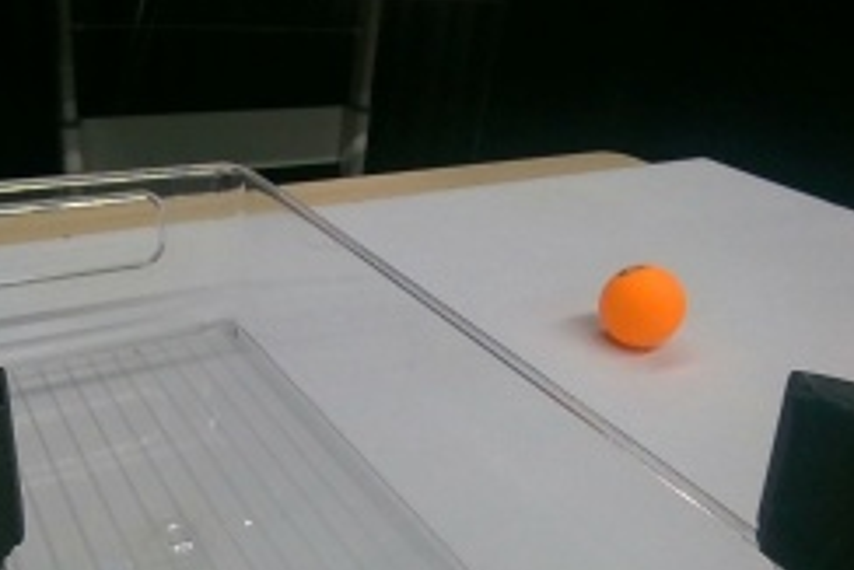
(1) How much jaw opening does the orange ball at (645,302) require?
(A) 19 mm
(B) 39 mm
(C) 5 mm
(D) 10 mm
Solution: B
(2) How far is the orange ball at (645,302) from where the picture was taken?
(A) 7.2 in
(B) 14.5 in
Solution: B
